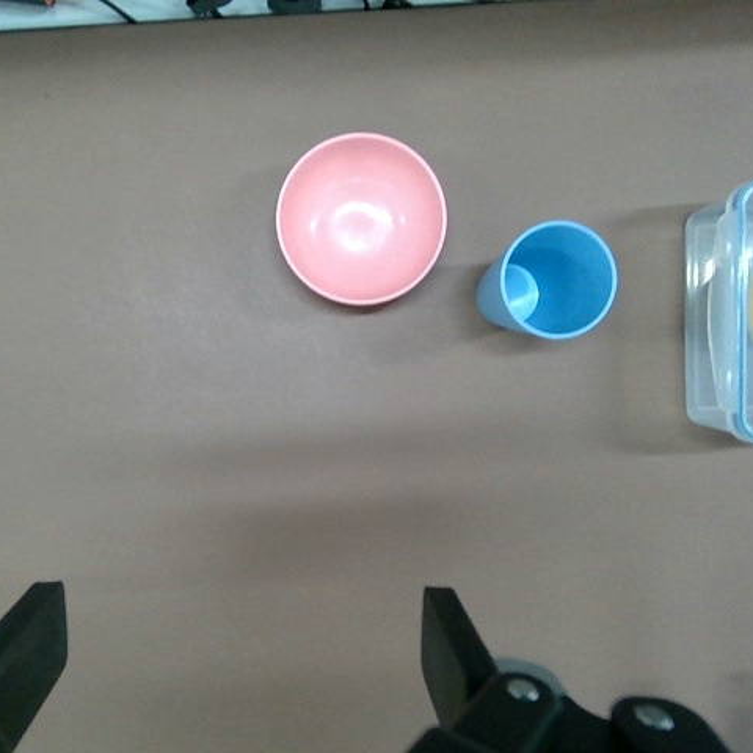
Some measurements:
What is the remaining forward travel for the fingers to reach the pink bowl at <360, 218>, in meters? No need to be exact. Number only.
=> 0.38
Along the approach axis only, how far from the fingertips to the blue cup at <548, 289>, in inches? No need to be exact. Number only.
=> 14
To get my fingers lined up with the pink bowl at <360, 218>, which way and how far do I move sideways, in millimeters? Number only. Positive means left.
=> -75
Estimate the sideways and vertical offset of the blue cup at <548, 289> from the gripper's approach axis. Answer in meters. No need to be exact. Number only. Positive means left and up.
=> -0.23, 0.09
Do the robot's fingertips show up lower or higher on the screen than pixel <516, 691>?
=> higher
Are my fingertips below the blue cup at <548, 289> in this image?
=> yes
